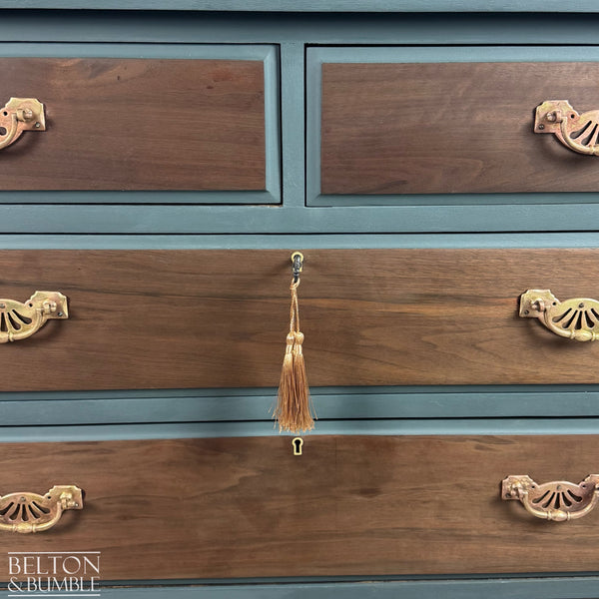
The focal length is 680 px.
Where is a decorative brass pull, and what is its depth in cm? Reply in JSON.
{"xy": [552, 496], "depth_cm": 60.9}
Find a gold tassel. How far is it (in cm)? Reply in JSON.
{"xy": [294, 379], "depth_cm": 56.0}
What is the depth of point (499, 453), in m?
0.60
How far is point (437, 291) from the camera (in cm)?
58.1
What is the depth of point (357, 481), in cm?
60.6
